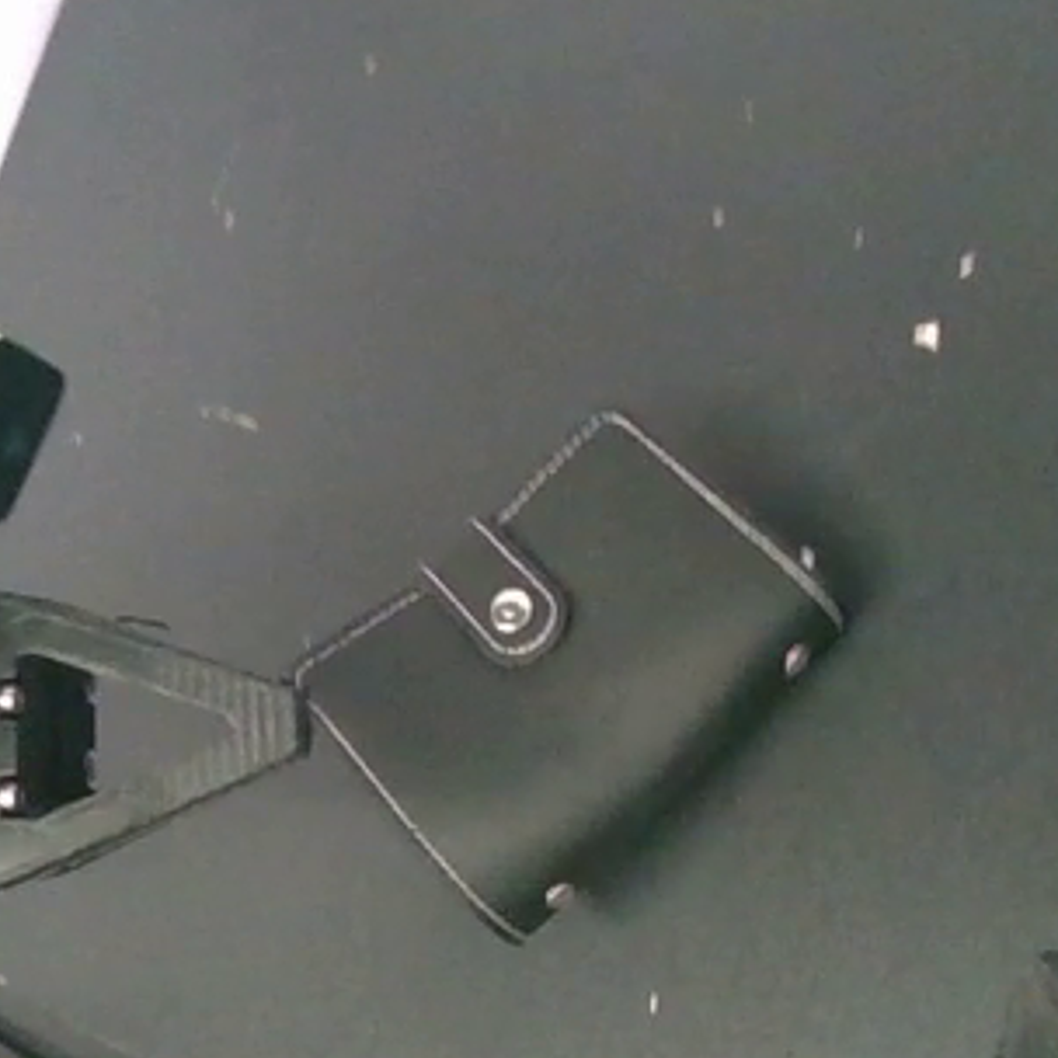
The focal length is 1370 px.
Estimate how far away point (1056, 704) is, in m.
0.261
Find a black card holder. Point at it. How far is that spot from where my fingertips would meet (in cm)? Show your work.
Where the fingertips would meet: at (488, 1025), depth ≈ 9.6 cm
Black card holder: at (614, 624), depth ≈ 30.0 cm
Forward = object depth − fingertip depth = 30.0 − 9.6 = 20.4 cm
Right of the fingertips ≈ 3.4 cm
Down from the fingertips ≈ -1.7 cm
Straight-line distance = √(forward² + right² + down²) = √(20.4² + 3.4² + (-1.7)²) = 20.8 cm
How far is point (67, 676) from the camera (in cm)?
31.7
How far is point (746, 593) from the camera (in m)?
0.292
